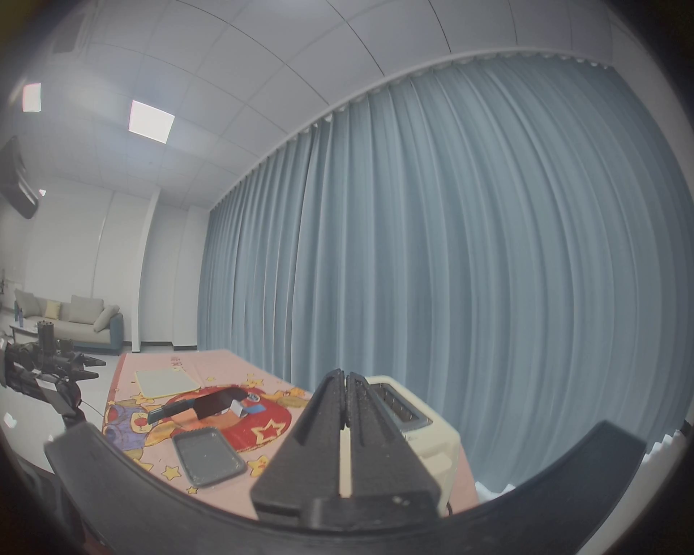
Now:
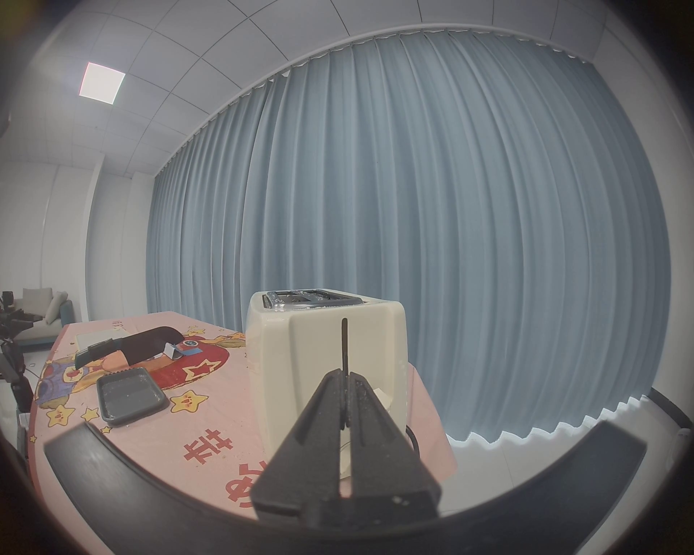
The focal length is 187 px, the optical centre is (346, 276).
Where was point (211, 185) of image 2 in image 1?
[265, 227]
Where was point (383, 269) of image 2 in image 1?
[434, 324]
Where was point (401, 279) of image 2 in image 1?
[452, 336]
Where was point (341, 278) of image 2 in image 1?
[392, 330]
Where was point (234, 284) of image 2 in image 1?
[285, 325]
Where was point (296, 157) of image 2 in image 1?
[346, 207]
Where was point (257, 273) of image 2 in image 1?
[309, 319]
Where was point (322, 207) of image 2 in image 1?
[374, 260]
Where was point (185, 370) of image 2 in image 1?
[254, 431]
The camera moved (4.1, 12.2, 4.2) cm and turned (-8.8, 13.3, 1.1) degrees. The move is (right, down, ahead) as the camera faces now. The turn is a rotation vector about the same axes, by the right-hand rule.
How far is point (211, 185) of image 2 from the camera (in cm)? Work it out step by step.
In image 1: (265, 227)
Lens distortion: too large to triangulate
Depth by eye: about 141.3 cm
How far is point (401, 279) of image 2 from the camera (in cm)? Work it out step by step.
In image 1: (452, 336)
Lens distortion: too large to triangulate
Depth by eye: about 84.5 cm
